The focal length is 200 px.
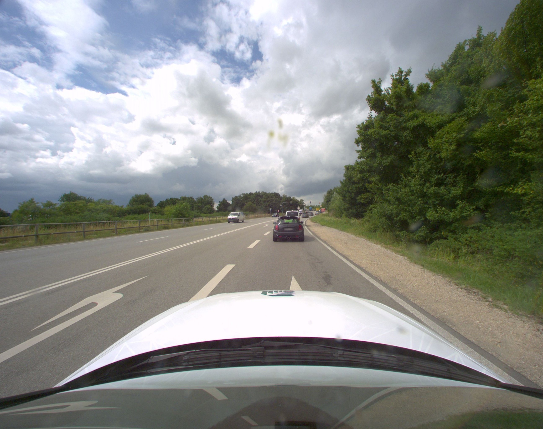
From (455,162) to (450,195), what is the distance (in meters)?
1.37

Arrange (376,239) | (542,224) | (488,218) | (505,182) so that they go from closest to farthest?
(542,224) → (505,182) → (488,218) → (376,239)

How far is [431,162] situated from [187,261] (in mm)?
11268

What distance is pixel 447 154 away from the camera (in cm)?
722

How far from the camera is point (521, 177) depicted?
6400 millimetres

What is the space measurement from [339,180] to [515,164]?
79.2 ft

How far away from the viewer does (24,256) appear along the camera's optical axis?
814 cm

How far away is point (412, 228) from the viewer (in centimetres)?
1087

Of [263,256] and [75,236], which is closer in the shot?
[263,256]

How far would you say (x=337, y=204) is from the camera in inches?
1548

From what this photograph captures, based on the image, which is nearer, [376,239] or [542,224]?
[542,224]

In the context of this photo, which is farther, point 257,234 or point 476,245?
point 257,234

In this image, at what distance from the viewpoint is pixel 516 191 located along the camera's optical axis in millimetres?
5770

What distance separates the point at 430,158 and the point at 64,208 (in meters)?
53.2

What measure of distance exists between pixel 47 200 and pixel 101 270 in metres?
40.8

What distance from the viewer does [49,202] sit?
32188mm

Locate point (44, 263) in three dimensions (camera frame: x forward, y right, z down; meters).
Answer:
(6.84, -7.76, 1.66)

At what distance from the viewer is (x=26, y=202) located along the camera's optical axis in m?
30.6

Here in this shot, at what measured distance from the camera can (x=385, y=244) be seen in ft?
38.3

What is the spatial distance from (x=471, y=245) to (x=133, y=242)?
15957 mm

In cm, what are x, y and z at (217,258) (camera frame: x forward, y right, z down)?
(711, -201, 156)

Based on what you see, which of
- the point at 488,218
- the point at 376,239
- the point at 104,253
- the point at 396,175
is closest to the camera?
the point at 488,218

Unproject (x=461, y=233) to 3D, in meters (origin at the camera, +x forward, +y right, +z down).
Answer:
(7.94, 7.28, 0.78)
